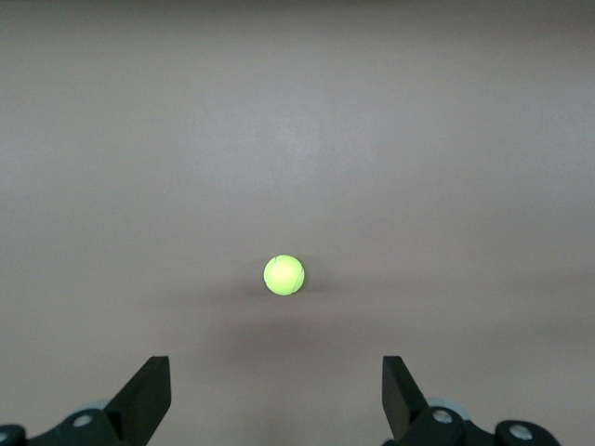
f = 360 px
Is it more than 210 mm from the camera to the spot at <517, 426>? Nope
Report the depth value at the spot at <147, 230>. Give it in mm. 577 mm
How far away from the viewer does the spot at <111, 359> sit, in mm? 594 mm
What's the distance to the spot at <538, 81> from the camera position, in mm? 559 mm
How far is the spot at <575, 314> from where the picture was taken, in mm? 594 mm
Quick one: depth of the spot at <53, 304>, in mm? 587 mm
